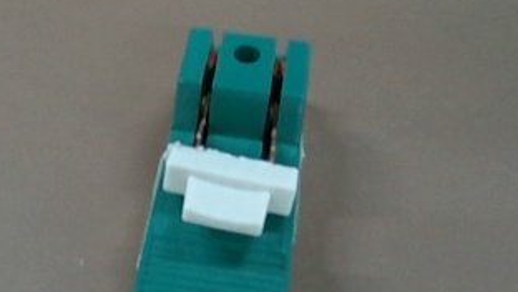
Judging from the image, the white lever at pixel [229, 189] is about 3.7 centimetres long.
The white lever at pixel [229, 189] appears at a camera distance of 18.0 centimetres.
